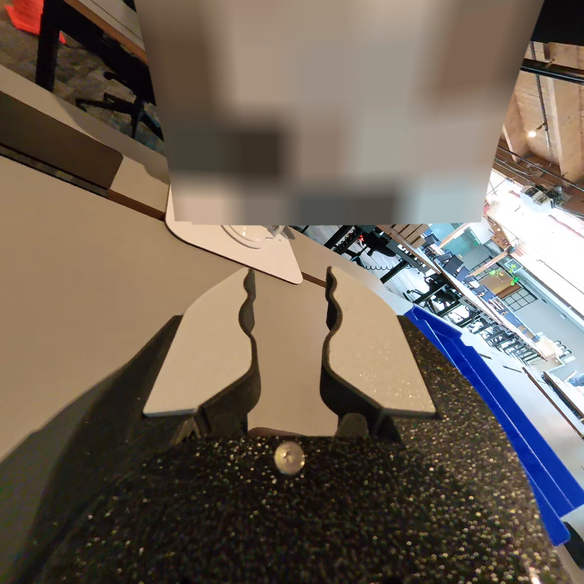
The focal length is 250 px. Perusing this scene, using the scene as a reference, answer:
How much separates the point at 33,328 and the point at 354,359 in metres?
0.199

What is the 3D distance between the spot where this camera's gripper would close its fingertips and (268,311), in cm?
18.0

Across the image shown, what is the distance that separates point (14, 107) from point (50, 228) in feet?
0.596

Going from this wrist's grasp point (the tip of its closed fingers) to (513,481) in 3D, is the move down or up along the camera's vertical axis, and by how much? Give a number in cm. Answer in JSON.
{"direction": "down", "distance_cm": 4.9}

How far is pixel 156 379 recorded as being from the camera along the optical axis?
0.227ft

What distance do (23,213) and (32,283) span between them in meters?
0.073

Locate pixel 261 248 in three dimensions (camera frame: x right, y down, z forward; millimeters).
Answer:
(-50, -71, 403)

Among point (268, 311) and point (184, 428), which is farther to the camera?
point (268, 311)

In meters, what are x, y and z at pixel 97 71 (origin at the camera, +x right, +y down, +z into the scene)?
(-1.783, -2.023, 2.243)

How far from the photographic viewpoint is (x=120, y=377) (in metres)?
0.070

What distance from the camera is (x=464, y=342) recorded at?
3.804 feet

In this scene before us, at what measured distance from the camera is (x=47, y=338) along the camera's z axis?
156mm

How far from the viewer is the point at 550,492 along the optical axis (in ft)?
1.218

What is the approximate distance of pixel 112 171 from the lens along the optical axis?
0.295 meters

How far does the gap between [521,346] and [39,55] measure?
24.005 feet

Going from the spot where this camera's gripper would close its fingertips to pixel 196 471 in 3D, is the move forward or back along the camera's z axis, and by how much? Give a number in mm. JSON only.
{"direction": "back", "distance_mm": 96}

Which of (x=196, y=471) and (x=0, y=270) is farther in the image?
(x=0, y=270)

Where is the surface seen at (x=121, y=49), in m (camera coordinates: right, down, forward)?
(-0.815, -1.157, 1.170)

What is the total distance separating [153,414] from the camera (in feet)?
0.200

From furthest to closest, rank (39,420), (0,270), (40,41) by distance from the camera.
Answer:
(40,41) → (0,270) → (39,420)

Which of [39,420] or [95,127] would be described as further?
[95,127]

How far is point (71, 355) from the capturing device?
158mm

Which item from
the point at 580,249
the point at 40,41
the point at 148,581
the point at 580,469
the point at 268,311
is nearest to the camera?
the point at 148,581

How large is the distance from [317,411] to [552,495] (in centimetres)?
42.1

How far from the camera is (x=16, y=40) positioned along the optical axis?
1.752m

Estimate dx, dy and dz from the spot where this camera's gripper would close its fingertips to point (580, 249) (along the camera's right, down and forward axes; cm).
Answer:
(557.0, -80.4, 458.6)

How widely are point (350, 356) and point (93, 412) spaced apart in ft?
0.231
